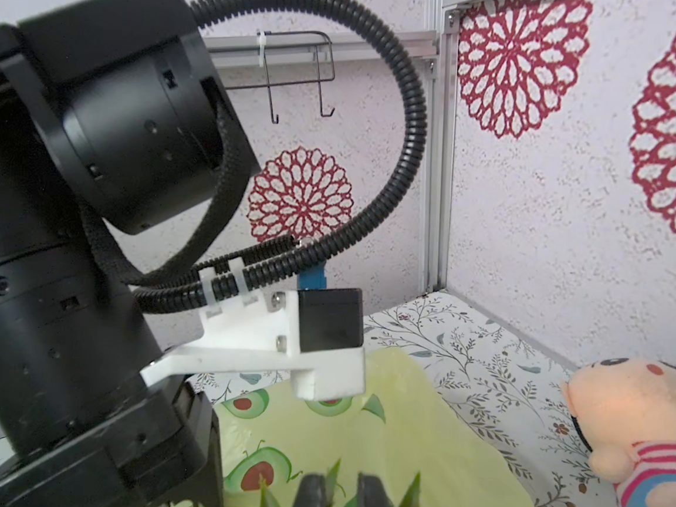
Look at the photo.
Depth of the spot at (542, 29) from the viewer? 19 inches.
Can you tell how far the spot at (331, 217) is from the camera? 25 inches.
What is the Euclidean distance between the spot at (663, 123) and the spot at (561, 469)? 13 inches.
